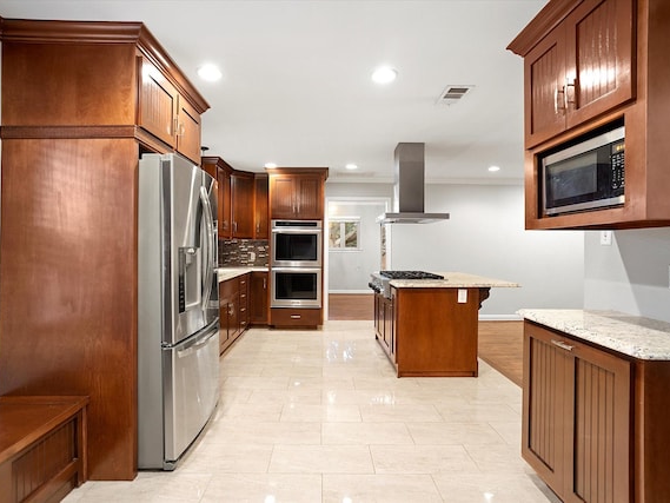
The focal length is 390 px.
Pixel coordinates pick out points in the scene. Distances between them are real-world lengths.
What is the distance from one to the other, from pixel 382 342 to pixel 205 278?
2.81 metres

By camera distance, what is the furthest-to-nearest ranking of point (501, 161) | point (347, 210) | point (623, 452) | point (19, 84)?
point (347, 210) → point (501, 161) → point (19, 84) → point (623, 452)

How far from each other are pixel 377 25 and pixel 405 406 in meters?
2.65

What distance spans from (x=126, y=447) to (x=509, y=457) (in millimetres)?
2180

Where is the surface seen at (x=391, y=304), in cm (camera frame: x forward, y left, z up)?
(404, -58, -54)

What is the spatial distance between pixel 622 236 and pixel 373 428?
1908 mm

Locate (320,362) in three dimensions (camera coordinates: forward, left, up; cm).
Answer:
(428, 16, -121)

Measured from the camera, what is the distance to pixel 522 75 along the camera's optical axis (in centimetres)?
276

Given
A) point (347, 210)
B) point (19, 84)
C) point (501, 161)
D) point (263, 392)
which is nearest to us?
point (19, 84)

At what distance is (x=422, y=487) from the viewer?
80.9 inches

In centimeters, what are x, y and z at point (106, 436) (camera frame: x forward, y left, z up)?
(207, 122, -99)

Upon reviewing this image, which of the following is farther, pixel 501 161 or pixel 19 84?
pixel 501 161

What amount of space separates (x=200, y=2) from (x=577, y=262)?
277 inches

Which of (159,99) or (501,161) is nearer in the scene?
(159,99)

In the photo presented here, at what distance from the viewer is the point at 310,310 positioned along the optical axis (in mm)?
5897

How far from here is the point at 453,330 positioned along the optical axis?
3.78 metres

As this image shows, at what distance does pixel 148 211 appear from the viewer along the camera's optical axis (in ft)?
6.94

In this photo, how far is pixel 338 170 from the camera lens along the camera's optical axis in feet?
20.0

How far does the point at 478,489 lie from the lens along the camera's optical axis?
2047 millimetres

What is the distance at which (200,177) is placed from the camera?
2.46 metres

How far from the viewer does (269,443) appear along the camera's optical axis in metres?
2.49

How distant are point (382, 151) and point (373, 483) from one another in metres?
3.77

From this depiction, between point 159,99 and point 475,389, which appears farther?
point 475,389
